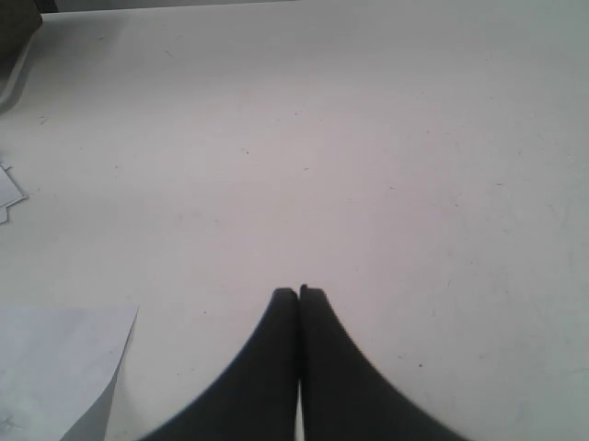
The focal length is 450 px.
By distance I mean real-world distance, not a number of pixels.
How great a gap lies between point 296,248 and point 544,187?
7.76 inches

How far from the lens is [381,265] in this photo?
300 millimetres

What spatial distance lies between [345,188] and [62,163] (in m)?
0.249

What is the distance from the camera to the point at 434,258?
302mm

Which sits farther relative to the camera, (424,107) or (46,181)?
(424,107)

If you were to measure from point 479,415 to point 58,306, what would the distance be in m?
0.253

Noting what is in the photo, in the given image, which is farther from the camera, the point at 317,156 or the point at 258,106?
the point at 258,106

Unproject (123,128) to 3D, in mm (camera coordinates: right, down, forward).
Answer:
(-163, -70, 440)

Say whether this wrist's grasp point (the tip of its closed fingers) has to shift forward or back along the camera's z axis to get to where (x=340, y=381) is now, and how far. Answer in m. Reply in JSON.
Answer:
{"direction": "back", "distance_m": 0.045}

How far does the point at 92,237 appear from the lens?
0.333m

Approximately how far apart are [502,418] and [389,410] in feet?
0.651

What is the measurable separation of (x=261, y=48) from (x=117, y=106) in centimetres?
18.9

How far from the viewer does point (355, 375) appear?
0.252 feet

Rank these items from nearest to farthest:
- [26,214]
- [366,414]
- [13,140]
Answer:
[366,414]
[26,214]
[13,140]

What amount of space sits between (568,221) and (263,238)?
21.5cm

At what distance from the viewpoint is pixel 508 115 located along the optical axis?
425mm

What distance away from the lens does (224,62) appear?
20.98 inches

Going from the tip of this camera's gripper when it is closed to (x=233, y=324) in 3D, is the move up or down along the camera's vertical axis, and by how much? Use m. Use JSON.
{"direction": "down", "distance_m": 0.043}

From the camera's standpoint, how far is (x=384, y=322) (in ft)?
0.878

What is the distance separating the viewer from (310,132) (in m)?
0.419

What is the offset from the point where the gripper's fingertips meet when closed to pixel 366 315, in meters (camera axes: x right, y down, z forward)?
(0.042, 0.037, 0.152)

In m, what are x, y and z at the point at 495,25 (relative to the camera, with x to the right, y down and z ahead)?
(0.253, -0.219, 0.571)

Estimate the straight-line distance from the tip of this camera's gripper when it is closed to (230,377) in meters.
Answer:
0.045

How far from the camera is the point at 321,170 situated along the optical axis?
14.85 inches

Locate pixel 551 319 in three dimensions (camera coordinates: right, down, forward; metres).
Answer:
(0.150, 0.069, 0.265)

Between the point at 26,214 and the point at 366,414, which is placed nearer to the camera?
the point at 366,414

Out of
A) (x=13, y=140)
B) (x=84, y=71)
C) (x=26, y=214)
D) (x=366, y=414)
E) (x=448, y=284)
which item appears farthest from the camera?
(x=84, y=71)
